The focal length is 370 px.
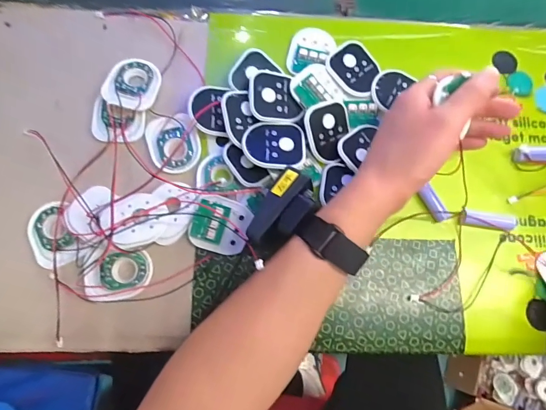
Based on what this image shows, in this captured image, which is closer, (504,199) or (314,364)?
(504,199)

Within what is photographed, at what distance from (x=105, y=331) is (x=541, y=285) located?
15.88 inches

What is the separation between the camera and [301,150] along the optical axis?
1.118 ft

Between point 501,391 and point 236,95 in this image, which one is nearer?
point 236,95

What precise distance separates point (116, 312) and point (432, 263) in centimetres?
29.2

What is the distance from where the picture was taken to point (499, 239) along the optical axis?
0.361m

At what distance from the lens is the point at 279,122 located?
0.350m

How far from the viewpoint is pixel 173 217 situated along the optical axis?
33.9 cm

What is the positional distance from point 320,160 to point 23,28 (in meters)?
0.342

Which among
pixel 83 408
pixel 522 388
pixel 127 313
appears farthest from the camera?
pixel 522 388

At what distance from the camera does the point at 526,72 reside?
405mm

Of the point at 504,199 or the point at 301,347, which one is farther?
the point at 504,199

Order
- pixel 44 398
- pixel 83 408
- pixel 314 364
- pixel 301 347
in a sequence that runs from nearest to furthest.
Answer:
1. pixel 301 347
2. pixel 44 398
3. pixel 83 408
4. pixel 314 364

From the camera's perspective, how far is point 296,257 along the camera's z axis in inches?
10.95

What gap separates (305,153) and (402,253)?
13.2 cm

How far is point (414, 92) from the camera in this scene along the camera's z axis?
29.7 cm

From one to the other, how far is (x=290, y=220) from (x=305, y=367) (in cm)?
58.7

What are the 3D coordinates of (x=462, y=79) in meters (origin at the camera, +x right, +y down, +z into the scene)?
(0.149, -0.099, 0.290)

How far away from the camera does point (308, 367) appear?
774mm

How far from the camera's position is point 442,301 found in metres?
0.340

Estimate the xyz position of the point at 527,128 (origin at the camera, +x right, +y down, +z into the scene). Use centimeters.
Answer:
(26.9, -8.1, 39.1)

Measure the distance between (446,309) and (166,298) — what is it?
0.254 metres

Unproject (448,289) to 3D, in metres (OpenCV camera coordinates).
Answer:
(0.164, 0.079, 0.345)
